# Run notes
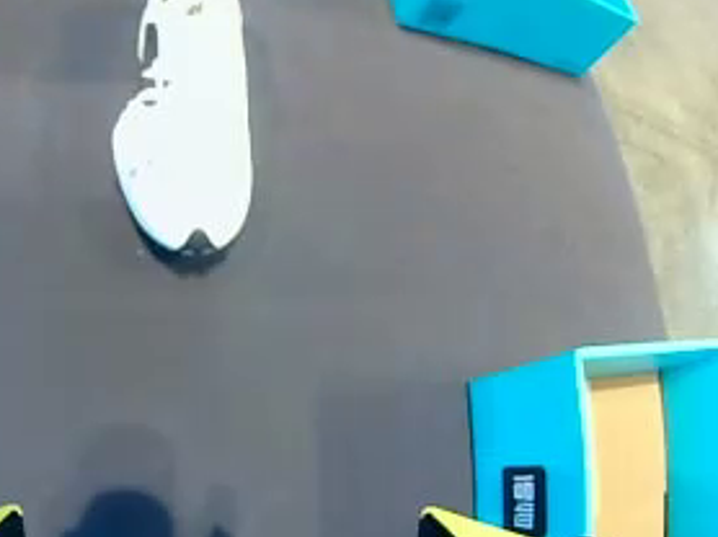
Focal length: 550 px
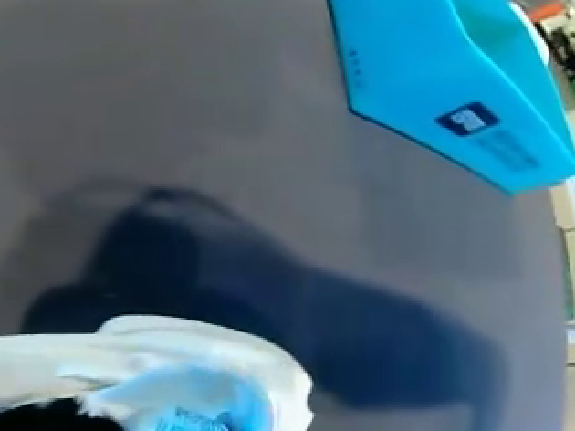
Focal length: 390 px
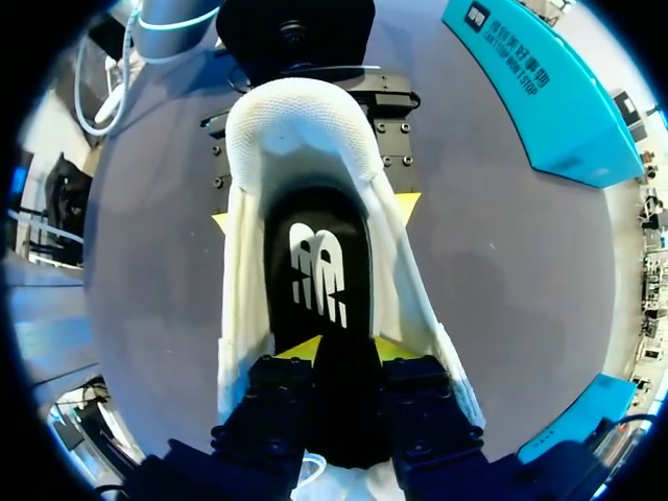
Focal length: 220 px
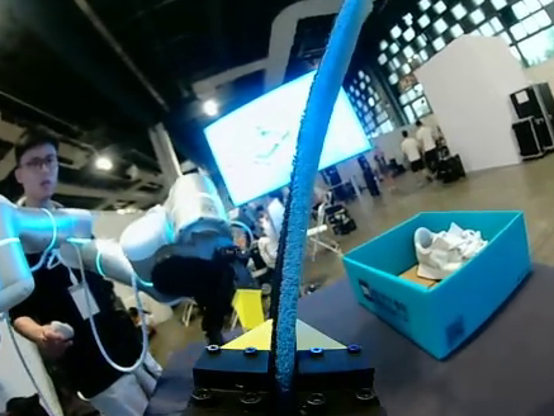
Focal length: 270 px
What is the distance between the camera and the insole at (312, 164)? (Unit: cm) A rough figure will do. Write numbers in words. seven centimetres
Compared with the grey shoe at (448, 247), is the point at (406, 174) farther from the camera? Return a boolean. true
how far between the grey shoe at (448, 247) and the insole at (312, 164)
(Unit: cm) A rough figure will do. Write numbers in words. fifty-seven centimetres
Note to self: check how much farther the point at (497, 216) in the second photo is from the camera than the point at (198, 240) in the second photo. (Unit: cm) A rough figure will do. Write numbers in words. twenty-seven centimetres
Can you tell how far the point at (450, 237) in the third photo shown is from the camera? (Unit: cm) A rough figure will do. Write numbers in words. seventeen centimetres
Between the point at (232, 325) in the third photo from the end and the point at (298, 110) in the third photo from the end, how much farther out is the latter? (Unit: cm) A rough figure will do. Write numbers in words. nine centimetres
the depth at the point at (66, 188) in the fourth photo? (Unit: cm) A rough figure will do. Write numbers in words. four hundred seventy-two centimetres
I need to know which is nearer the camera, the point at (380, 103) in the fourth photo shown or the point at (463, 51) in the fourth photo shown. the point at (463, 51) in the fourth photo shown
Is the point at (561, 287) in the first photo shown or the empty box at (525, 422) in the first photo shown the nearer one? the empty box at (525, 422) in the first photo shown
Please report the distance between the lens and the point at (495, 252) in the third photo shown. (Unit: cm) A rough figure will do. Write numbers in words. seventeen centimetres
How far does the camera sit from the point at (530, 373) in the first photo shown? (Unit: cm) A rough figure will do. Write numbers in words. forty centimetres
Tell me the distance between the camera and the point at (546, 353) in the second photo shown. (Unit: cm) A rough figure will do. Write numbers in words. fifty-five centimetres
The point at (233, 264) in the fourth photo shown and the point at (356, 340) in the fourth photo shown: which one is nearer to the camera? the point at (233, 264) in the fourth photo shown
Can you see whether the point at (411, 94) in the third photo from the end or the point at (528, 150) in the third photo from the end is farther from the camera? the point at (528, 150) in the third photo from the end
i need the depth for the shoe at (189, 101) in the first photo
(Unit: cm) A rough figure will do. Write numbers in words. thirty-seven centimetres
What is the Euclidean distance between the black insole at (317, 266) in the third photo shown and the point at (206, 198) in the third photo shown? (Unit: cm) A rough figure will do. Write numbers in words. thirteen centimetres
